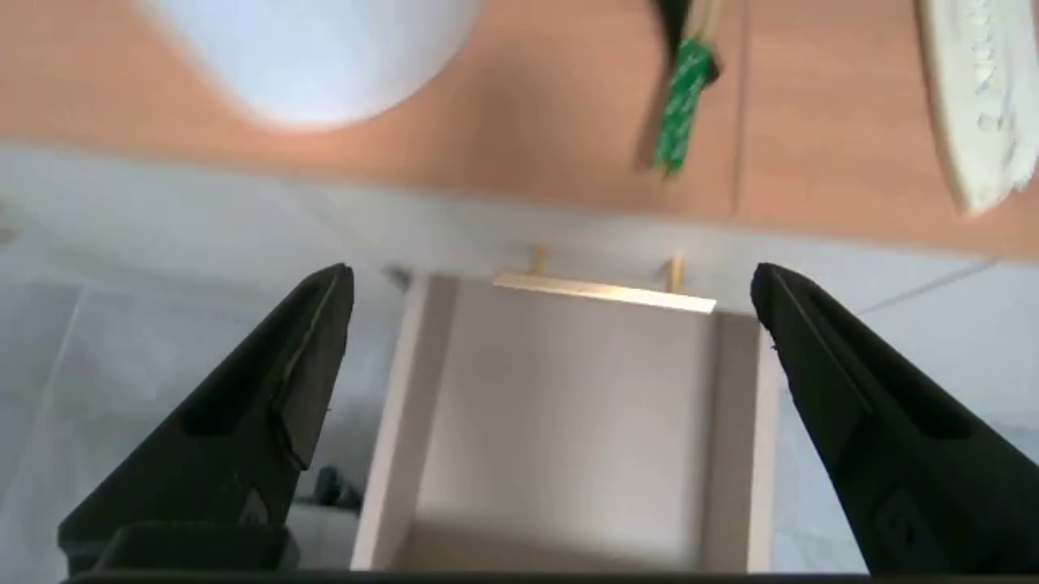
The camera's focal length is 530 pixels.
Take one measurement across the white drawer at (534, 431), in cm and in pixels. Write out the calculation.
True span ≈ 38.1 cm
Edges: (382, 421), (771, 449)
Span in the image = √((771 − 382)² + (449 − 421)²) = 390 px
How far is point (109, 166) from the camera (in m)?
0.296
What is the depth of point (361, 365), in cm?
103.5
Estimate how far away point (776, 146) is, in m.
0.254
